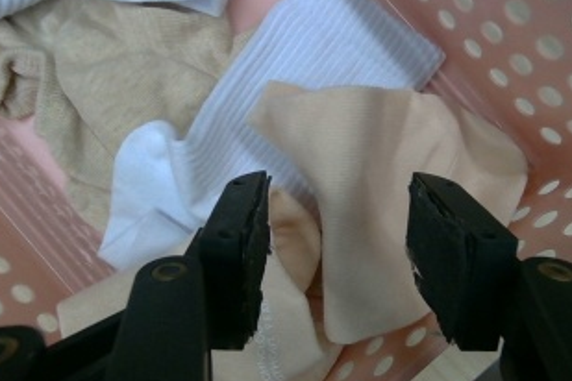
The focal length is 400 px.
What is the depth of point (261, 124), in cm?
14.7
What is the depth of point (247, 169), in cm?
15.5
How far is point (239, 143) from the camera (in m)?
0.153
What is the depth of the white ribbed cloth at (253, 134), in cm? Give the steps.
True size ≈ 5.4 cm
Endpoints: (213, 92), (311, 196)
Size in the image = sqrt((311 - 213)^2 + (196 - 92)^2) = 143 px
Depth = focal length * true size / size in the image = 400 * 5.4 / 143 = 15.1 cm
